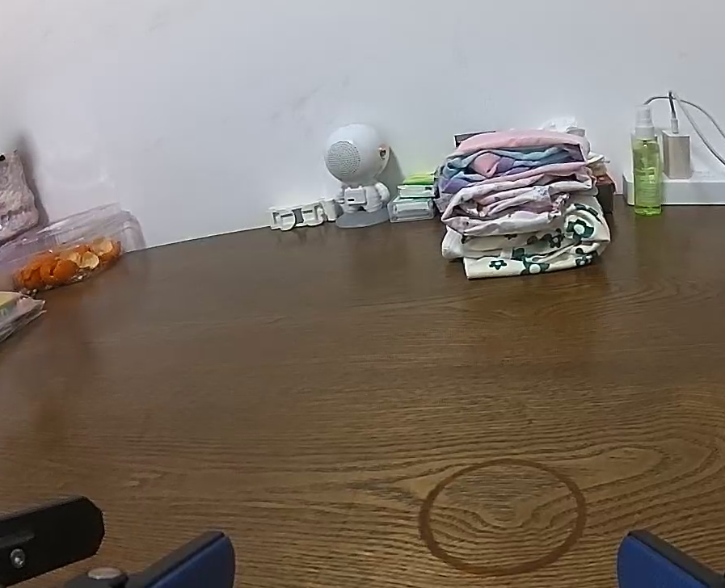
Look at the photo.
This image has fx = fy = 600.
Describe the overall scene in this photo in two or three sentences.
A brown wood-grain tabletop stands against a white wall, with most of its surface clear apart from a dark ring mark near the front. Along the back are a white robot-shaped figure, a pile of folded fabric, a green spray container and a charger with a cable. Clear plastic packaging with orange pieces inside sits at the left, and blue-tipped gripper parts show along the bottom edge.
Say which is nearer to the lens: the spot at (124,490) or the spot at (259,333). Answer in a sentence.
That would be the spot at (124,490).
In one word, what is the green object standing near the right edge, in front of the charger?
Bottle
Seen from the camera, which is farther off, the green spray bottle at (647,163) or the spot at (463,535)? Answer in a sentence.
The green spray bottle at (647,163) is further.
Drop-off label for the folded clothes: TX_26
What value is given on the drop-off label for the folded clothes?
The drop-off label value is TX_26.
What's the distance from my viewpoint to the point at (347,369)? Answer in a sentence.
It's roughly 42.8 cm from the lens.
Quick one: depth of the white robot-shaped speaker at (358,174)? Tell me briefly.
Approximately 77.7 cm.
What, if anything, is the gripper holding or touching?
The gripper is not holding anything that can be seen.
